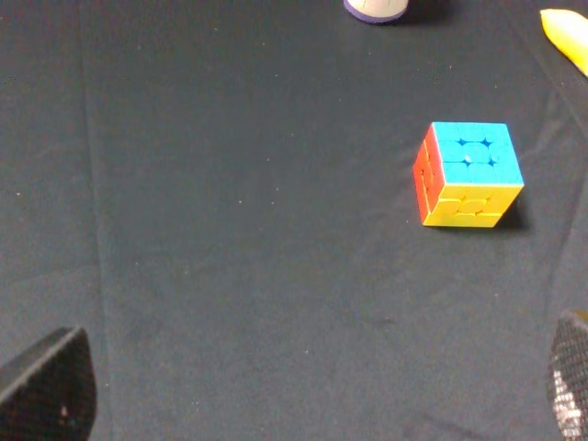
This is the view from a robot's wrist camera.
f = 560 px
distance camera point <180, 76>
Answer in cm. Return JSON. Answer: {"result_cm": 47.3}
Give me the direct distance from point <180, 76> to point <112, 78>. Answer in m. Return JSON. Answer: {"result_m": 0.055}
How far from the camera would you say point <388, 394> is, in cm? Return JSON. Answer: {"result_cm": 35.0}
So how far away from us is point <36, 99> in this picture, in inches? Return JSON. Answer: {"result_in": 17.4}
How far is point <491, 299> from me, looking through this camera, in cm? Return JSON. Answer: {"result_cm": 39.3}
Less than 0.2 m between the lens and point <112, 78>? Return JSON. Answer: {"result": false}
